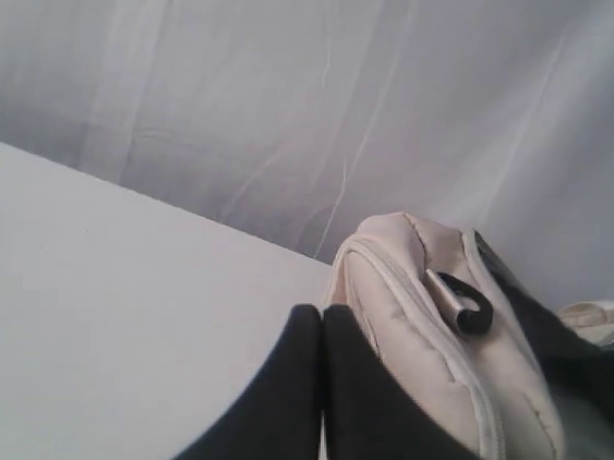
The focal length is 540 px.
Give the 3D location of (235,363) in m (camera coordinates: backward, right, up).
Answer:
(-0.486, -0.064, -0.118)

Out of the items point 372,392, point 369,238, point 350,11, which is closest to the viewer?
point 372,392

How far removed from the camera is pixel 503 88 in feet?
2.44

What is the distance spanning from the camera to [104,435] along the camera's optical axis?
1.192 ft

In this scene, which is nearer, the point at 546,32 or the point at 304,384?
the point at 304,384

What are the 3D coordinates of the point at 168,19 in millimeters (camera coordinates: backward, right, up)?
(-724, -189, 288)

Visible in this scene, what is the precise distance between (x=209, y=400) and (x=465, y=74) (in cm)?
55.0

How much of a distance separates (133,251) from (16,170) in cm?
19.6

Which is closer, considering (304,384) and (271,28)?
(304,384)

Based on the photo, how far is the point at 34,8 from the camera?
2.382 ft

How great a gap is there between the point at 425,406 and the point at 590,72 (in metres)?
0.68

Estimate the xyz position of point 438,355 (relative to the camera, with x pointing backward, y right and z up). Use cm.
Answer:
(-22.7, 5.5, -5.2)

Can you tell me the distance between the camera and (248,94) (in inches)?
29.61

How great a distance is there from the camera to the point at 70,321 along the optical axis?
45.0 centimetres

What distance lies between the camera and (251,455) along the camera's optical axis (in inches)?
2.61

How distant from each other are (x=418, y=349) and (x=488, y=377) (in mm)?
43

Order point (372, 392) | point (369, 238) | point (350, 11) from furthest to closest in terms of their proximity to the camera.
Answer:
point (350, 11) → point (369, 238) → point (372, 392)

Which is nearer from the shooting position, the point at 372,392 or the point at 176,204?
the point at 372,392

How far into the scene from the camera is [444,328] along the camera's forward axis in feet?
0.83

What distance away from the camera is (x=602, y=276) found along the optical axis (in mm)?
845

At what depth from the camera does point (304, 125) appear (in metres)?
0.77

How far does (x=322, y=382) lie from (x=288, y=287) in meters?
0.57

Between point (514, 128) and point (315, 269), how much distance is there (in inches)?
13.79
